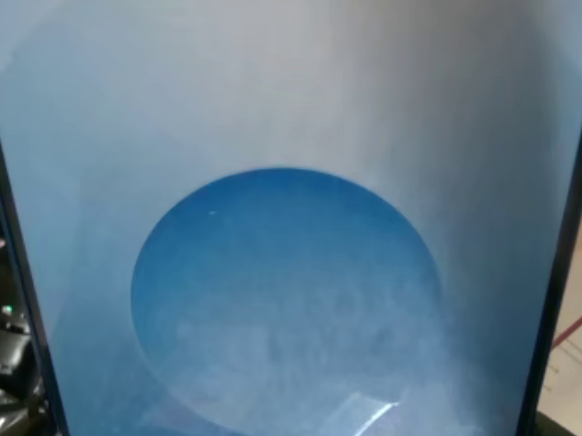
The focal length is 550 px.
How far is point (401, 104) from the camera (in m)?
0.066
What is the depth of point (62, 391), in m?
0.085
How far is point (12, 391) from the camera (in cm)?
46.1
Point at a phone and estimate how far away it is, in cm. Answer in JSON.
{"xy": [291, 118], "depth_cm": 6.7}
